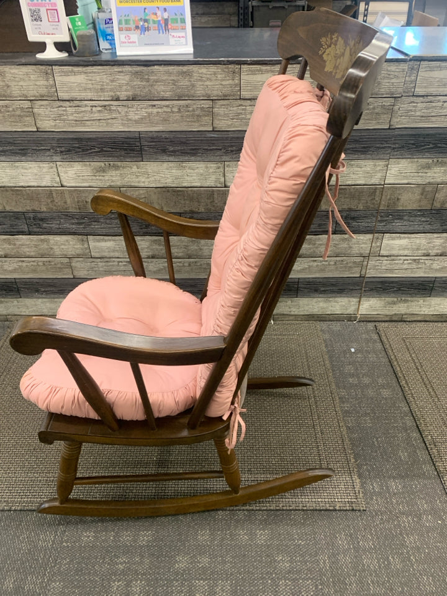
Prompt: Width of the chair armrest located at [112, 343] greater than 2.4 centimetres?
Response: yes

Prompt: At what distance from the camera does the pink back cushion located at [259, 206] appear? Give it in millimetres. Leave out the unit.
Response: 1251

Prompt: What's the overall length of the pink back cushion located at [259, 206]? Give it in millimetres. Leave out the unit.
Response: 736

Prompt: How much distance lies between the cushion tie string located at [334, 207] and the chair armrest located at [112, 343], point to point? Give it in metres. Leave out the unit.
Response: 0.509

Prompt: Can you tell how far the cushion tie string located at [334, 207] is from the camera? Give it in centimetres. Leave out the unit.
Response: 118.3

